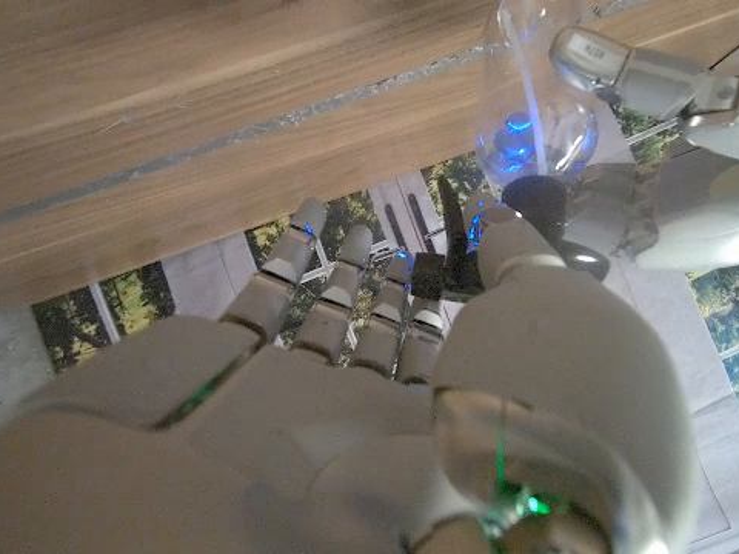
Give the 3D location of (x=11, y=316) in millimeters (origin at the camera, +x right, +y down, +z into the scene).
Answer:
(-513, 55, 587)

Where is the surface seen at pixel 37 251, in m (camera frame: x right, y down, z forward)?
(-0.517, -0.036, 0.636)

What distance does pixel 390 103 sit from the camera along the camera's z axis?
0.539 meters

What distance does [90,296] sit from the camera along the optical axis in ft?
2.219

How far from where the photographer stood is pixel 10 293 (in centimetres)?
63.1

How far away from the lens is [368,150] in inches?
23.27

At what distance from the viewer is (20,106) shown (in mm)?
417

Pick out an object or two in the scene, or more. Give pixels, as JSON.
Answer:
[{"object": "bottle", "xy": [533, 106]}]

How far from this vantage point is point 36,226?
0.604m

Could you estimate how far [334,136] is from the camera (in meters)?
0.577

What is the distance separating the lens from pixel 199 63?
0.399 meters
